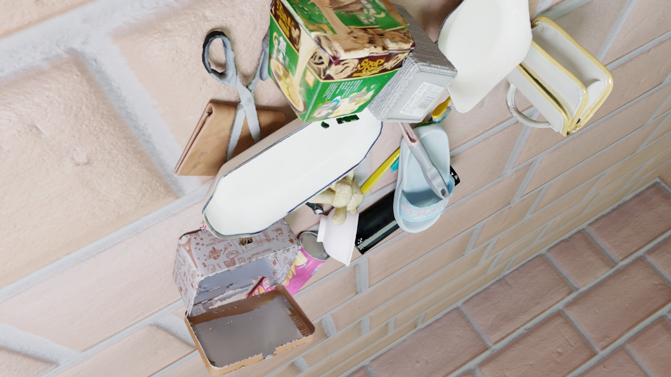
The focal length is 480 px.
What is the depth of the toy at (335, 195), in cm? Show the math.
Opposite edges: (306, 204), (353, 172)
Physical span across the view ~ 9.0 cm
Apparent span = sqrt((353 - 306)**2 + (204 - 172)**2) = 57 px
Depth = focal length * physical span / apparent span = 480 * 9.0 / 57 = 75.8 cm
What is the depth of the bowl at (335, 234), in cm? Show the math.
Opposite edges: (348, 212), (340, 262)
Physical span across the view ~ 9.2 cm
Apparent span = sqrt((348 - 340)**2 + (262 - 212)**2) = 51 px
Depth = focal length * physical span / apparent span = 480 * 9.2 / 51 = 86.6 cm
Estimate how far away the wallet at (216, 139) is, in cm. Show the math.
Opposite edges: (176, 174), (266, 109)
Physical span across the view ~ 13.4 cm
Apparent span = sqrt((266 - 176)**2 + (174 - 109)**2) = 111 px
Depth = focal length * physical span / apparent span = 480 * 13.4 / 111 = 57.9 cm
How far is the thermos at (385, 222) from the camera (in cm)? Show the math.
Opposite edges: (355, 244), (454, 170)
Physical span across the view ~ 24.9 cm
Apparent span = sqrt((454 - 355)**2 + (244 - 170)**2) = 124 px
Depth = focal length * physical span / apparent span = 480 * 24.9 / 124 = 96.4 cm
